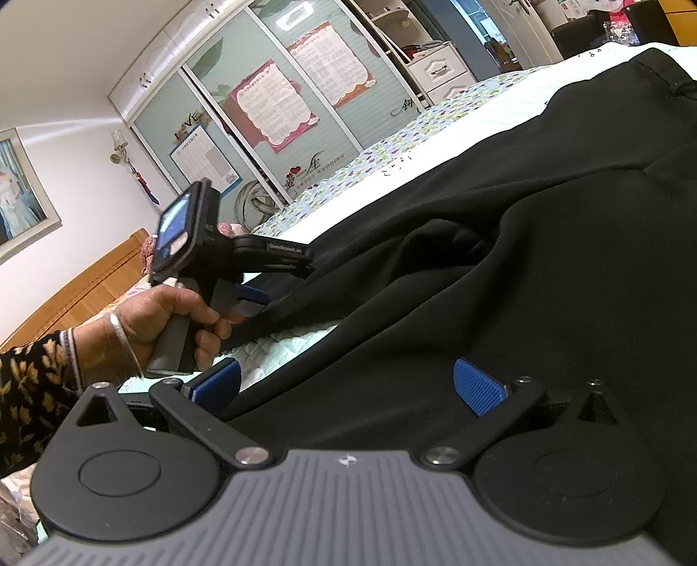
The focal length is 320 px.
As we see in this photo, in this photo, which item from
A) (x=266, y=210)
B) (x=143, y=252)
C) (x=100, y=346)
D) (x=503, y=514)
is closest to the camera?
(x=503, y=514)

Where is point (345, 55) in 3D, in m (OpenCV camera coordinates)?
(-0.055, -1.623, 1.891)

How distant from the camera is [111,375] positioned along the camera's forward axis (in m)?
0.200

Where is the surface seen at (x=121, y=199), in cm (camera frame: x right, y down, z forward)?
(-166.1, -60.9, 184.0)

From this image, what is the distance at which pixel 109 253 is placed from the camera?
147.6 cm

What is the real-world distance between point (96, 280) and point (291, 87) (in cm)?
181.7

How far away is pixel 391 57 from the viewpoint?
1.881 m

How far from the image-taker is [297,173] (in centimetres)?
235.5

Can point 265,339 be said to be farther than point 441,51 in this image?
No

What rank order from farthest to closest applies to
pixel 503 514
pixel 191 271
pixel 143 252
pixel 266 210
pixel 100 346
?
pixel 266 210 > pixel 143 252 > pixel 191 271 > pixel 100 346 > pixel 503 514

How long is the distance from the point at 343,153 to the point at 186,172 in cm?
133.8

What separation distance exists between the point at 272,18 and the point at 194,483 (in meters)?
2.683

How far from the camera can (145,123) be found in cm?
214.9

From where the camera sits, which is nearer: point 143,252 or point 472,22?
point 143,252

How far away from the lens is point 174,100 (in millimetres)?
2060

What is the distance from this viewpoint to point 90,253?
1.459m

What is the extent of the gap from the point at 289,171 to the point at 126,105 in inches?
67.74

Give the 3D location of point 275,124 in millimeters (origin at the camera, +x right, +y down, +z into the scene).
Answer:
(-583, -1195, 2169)

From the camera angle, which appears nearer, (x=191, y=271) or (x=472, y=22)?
(x=191, y=271)

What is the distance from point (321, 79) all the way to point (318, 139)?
45.9cm

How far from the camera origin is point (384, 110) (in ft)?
6.807

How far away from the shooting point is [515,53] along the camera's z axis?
6.983 ft

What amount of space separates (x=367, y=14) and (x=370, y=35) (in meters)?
0.235
